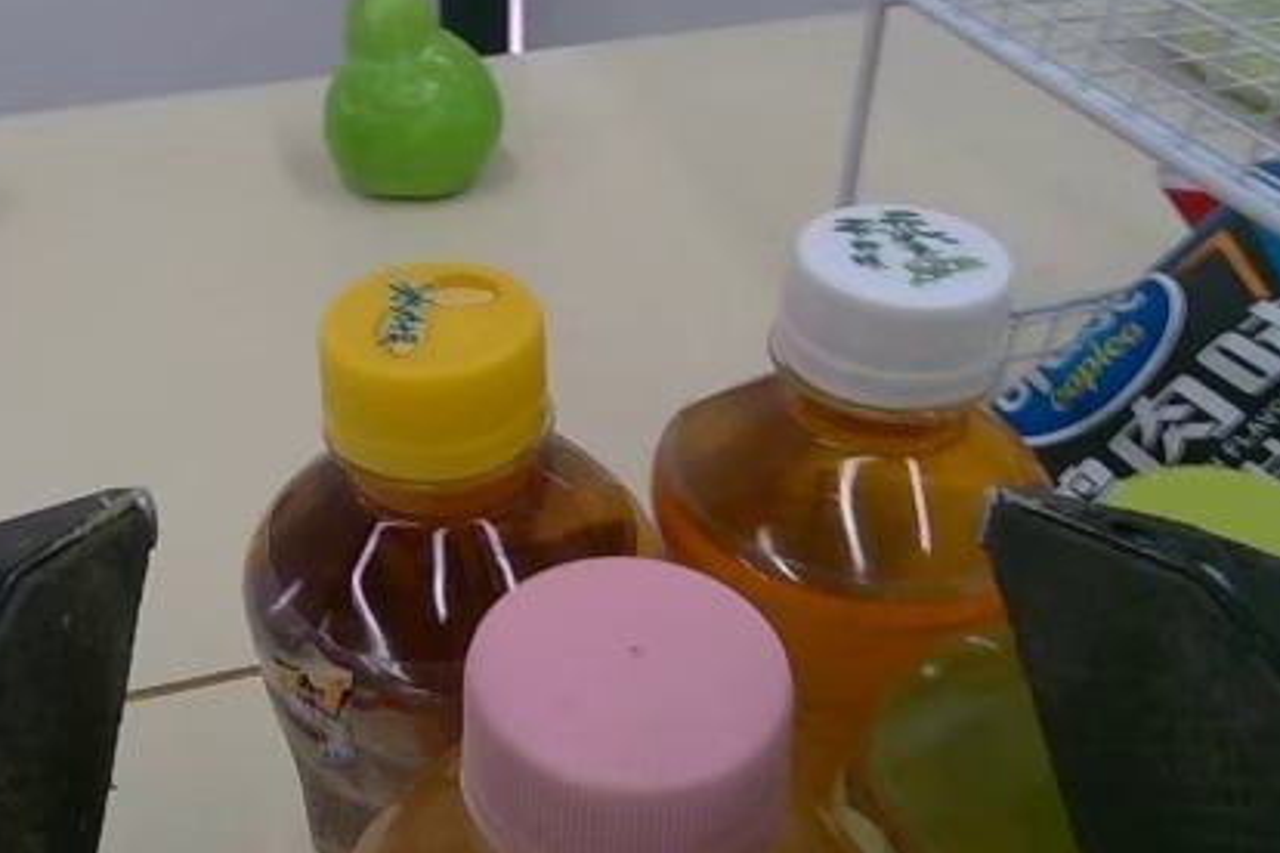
Query: Which side of the frame, right or left, holds the green pear toy?
Result: left
Query: Suppose the white screw cap located at 891,319 got nudged directly toward the green pear toy. Would it move to the left or right in the image?
Result: left
Query: A case fits the green pear toy snugly. Would there be room to spare if the white screw cap located at 891,319 were put in it instead?
Result: yes
Query: If this photo were printed on thin paper and viewed through the back against a light, would the yellow-capped bottle located at 446,489 appear to the left or right of the white screw cap located at 891,319?
Result: right
Query: If the gripper ignored the item closer to the image's bottom edge, which of the white screw cap located at 891,319 or the green pear toy would it pick?
Result: the green pear toy
Query: If a gripper can open just wide enough to grasp the green pear toy, can it open wide enough to grasp the white screw cap located at 891,319?
Result: yes
